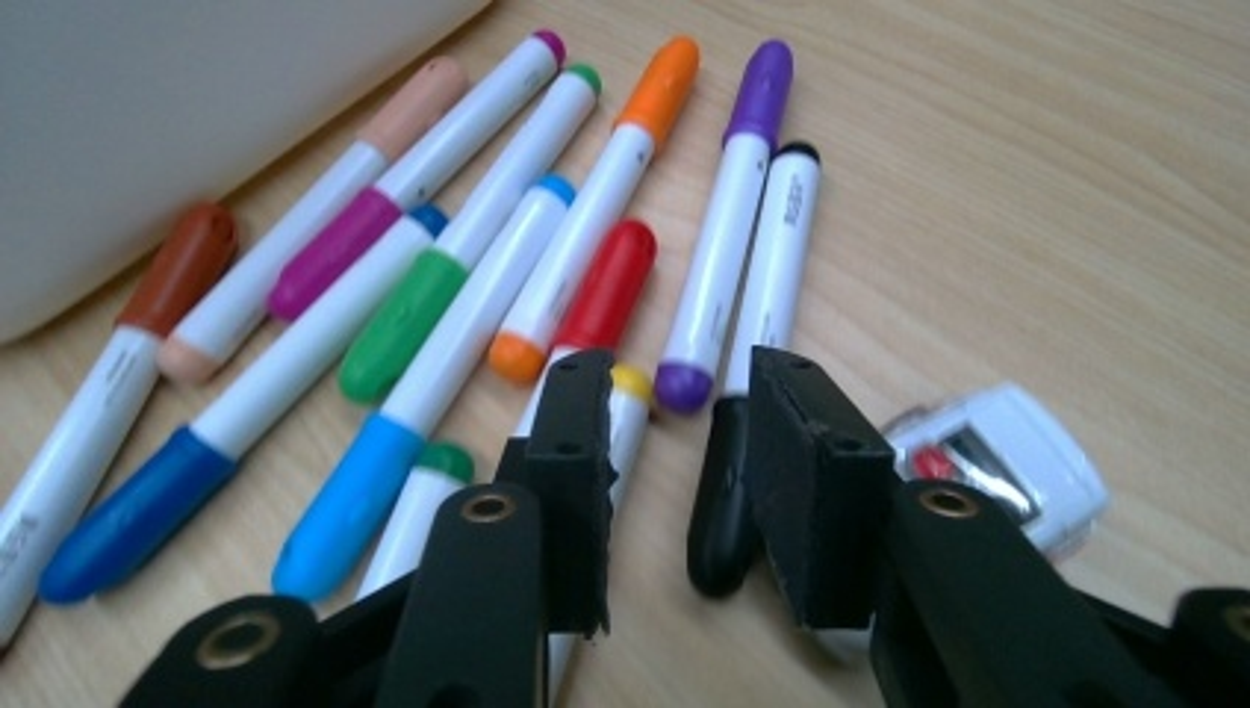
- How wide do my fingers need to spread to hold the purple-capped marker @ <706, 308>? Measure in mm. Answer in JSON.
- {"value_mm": 13}
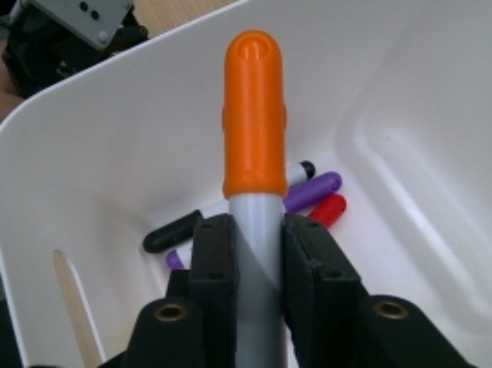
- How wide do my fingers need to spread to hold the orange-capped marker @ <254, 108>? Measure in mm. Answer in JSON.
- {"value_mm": 17}
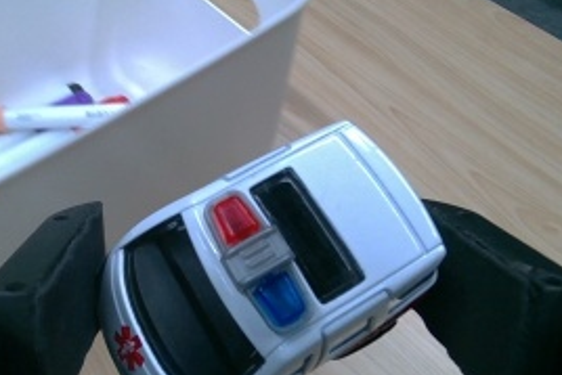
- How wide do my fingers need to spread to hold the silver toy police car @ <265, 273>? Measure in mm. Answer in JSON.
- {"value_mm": 37}
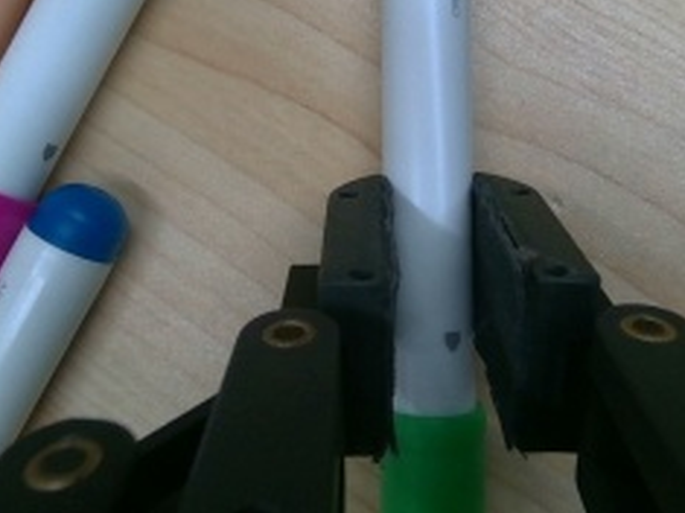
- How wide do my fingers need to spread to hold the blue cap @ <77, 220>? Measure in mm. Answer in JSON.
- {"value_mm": 13}
